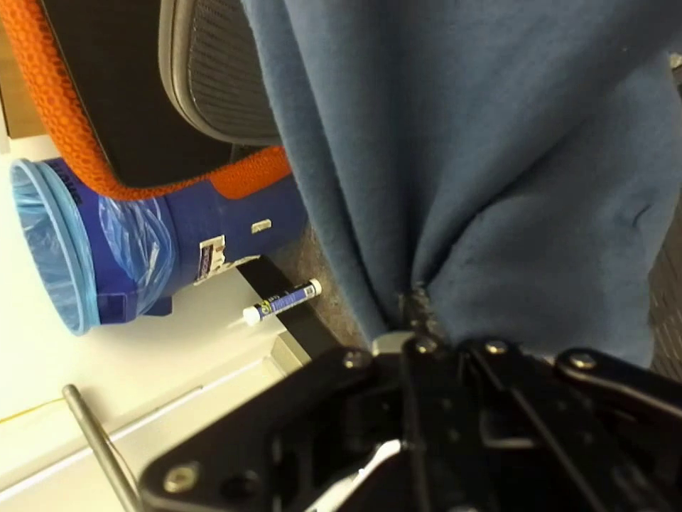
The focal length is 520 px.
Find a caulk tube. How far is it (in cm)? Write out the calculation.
Pixel: (283, 301)
Opposite edges: (243, 319), (320, 285)
Apparent size = √((320 - 243)² + (319 - 285)²) = 84 px
True size ≈ 29.9 cm
Depth = focal length × true size / apparent size = 520 × 29.9 / 84 = 185.1 cm
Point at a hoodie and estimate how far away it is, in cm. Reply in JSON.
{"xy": [480, 178], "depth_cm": 14.2}
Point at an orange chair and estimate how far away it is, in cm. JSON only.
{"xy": [42, 86], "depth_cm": 67.1}
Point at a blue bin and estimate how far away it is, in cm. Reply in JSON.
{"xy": [189, 234], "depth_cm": 148.1}
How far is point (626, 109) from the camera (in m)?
0.134
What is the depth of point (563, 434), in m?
0.089
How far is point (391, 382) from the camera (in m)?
0.122
